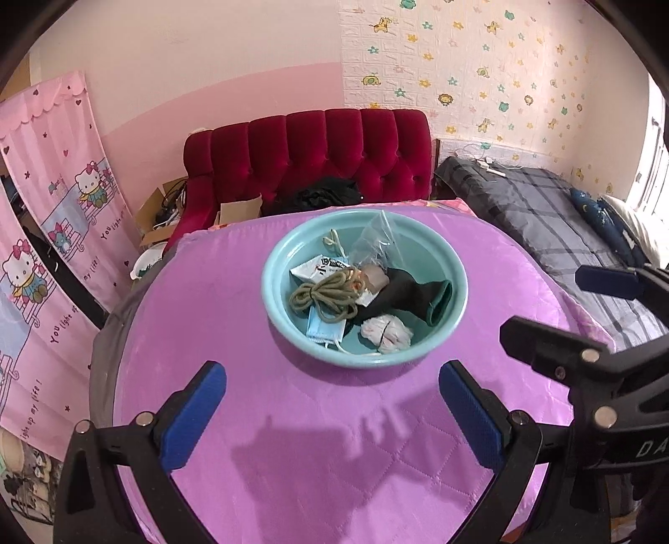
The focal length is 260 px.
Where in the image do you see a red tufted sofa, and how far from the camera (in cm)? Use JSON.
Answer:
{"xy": [318, 155], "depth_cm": 108.9}

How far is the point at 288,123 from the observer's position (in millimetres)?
1014

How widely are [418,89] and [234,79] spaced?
938 mm

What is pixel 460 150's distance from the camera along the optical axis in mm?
1227

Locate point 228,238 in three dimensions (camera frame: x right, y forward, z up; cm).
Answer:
(-22.4, 52.9, 11.2)

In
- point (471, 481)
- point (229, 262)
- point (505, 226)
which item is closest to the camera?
point (471, 481)

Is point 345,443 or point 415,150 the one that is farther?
point 415,150

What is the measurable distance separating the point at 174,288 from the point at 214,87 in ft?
3.670

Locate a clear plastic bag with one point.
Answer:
(374, 237)

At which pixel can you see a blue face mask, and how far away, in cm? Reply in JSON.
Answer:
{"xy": [324, 329], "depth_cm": 32.7}

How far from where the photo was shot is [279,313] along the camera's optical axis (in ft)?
0.951

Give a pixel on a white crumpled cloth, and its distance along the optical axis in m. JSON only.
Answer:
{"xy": [387, 333], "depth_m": 0.324}

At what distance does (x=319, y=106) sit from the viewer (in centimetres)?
105.0

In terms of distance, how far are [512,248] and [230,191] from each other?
116.3 centimetres

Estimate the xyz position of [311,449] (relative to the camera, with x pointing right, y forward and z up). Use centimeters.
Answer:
(-2.3, 27.1, -19.6)

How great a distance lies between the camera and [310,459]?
262 mm

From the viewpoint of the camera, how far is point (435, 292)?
0.289 m

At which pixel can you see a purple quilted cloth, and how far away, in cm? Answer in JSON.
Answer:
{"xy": [301, 444], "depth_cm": 27.5}

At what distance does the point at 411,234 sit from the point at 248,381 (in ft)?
1.087

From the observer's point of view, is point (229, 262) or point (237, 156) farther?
point (237, 156)

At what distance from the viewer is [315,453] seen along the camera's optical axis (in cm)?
26.7

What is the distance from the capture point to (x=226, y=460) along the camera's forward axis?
0.256 m

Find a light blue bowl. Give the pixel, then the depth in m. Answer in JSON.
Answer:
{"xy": [454, 276], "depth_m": 0.318}
